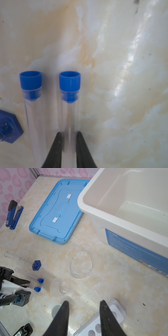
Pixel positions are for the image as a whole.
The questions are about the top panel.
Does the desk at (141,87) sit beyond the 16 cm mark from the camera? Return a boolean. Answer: False
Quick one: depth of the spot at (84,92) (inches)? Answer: 3.1 in.
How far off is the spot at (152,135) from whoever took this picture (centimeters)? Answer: 9.3 cm.
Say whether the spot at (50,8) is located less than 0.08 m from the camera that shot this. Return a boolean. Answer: True
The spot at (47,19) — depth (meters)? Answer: 0.060 m.
